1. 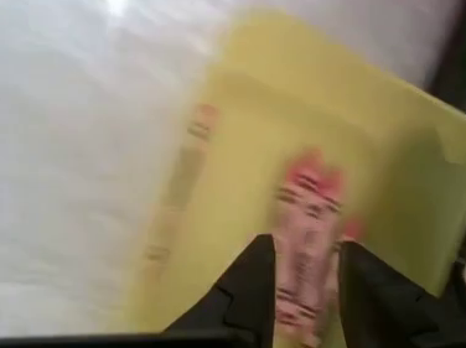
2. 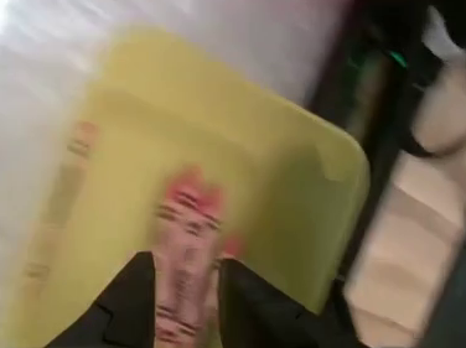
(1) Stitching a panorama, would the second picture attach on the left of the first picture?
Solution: no
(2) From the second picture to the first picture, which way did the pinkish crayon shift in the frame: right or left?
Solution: right
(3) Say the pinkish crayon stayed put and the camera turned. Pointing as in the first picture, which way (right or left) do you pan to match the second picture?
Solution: right
